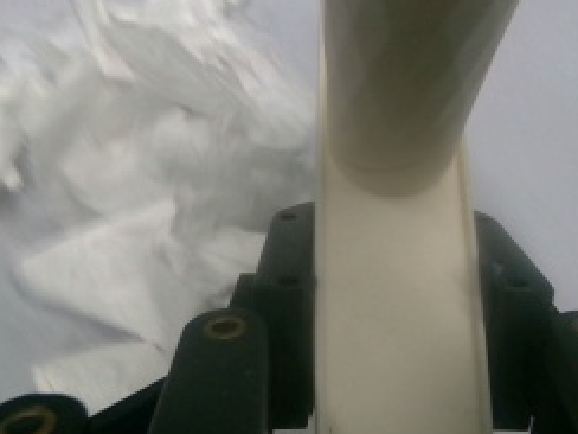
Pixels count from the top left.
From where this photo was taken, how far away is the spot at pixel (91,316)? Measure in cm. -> 16.9
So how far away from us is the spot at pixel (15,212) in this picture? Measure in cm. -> 18.3
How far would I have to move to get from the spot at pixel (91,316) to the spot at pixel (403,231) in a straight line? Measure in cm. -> 11.8
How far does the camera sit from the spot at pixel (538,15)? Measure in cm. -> 25.1
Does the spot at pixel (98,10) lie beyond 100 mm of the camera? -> Yes
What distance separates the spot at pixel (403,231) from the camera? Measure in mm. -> 90
